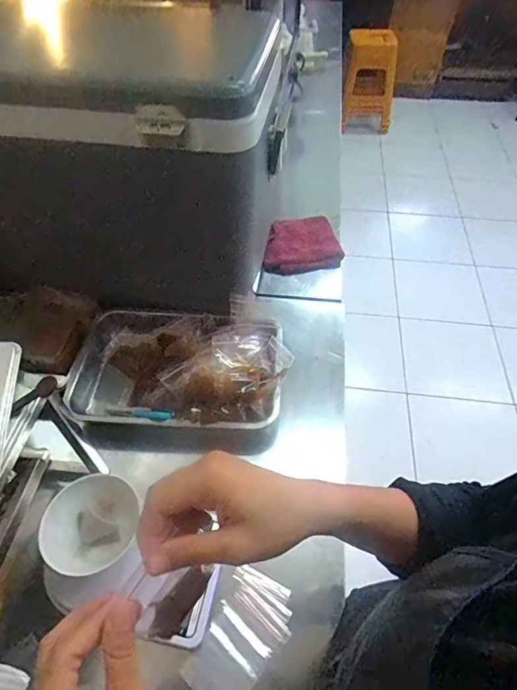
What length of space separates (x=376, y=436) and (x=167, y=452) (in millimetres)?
1227

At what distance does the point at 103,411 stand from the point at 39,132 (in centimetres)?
38.3

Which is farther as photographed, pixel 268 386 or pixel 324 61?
pixel 324 61

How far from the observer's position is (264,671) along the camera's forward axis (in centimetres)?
46.0

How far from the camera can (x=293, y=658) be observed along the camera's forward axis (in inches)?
18.49

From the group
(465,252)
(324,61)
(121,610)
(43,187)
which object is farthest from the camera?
(465,252)

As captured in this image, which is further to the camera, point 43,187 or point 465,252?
point 465,252

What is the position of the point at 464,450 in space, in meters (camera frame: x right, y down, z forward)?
(0.808, 0.415, 1.713)

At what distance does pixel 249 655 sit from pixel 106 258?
0.567 meters

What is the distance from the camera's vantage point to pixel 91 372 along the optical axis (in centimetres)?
69.2

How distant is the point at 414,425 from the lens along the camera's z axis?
1.687m

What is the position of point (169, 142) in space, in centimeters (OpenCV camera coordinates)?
(-10.2, -23.2, 50.1)

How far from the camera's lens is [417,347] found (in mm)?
1972

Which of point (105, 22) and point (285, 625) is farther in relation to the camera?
point (105, 22)

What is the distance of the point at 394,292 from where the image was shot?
2.328 m

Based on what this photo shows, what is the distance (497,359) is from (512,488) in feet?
1.750

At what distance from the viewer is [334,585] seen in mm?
514

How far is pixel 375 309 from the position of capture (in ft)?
7.808

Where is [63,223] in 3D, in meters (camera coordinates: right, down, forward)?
(-0.297, -0.184, 0.665)

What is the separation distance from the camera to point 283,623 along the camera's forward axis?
488 mm

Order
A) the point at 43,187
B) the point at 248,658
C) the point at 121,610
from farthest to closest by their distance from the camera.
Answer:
the point at 43,187, the point at 248,658, the point at 121,610

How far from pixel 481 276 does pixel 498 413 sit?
78.8 cm

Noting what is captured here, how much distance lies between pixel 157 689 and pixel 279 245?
711 millimetres
